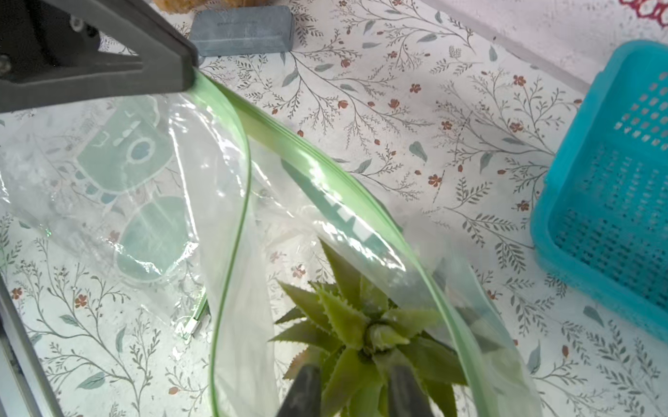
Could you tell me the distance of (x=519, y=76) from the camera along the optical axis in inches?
17.81

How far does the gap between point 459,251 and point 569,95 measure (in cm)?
27.3

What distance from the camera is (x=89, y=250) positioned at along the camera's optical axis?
44.7 cm

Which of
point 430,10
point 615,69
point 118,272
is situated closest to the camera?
point 615,69

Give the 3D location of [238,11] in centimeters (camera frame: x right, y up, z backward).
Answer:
(-15.3, 30.1, -53.5)

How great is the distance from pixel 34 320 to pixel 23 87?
42.4cm

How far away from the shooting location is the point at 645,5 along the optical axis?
0.354m

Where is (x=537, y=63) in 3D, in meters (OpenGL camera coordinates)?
(0.309, 0.205, -0.466)

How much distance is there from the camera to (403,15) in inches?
20.87

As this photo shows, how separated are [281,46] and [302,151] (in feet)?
1.458

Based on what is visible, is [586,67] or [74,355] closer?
[74,355]

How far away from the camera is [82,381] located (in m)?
0.388

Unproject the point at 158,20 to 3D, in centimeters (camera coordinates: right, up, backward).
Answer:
(-6.4, 6.5, -12.3)

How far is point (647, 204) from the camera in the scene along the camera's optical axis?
358mm

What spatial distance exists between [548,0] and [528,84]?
11.0cm

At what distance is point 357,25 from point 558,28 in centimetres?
30.2

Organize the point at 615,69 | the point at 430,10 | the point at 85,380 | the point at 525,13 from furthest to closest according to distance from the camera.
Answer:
the point at 430,10
the point at 525,13
the point at 85,380
the point at 615,69

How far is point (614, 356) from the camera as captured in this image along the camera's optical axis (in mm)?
313

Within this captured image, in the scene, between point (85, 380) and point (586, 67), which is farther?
point (586, 67)

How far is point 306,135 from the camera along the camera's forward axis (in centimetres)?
46.9

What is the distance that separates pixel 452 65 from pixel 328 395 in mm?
484

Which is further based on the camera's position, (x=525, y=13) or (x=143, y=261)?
(x=525, y=13)

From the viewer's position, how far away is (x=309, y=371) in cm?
9.0
